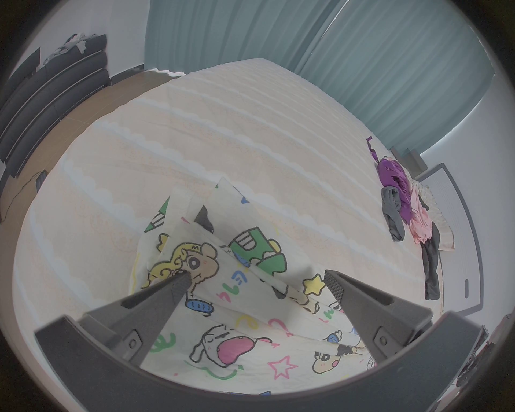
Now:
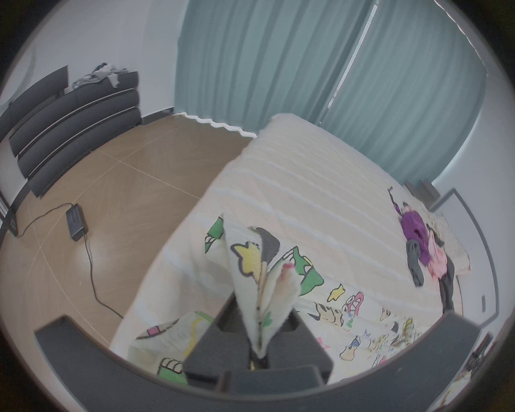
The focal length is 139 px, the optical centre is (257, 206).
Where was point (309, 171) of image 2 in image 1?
[250, 89]
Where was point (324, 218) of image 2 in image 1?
[245, 120]
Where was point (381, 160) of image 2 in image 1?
[366, 120]
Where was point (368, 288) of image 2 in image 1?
[305, 212]
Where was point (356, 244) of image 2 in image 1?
[294, 155]
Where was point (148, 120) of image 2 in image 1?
[116, 80]
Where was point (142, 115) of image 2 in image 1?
[110, 75]
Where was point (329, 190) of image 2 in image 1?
[271, 105]
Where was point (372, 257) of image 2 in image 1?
[321, 178]
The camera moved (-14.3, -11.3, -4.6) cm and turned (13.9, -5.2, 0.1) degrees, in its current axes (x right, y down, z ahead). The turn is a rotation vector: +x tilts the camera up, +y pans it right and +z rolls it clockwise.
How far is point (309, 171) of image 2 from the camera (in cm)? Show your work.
In image 1: (250, 89)
Lens distortion: too large to triangulate
Estimated depth ≈ 39.3 cm
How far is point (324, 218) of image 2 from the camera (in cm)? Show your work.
In image 1: (245, 120)
Lens distortion: too large to triangulate
Estimated depth ≈ 28.1 cm
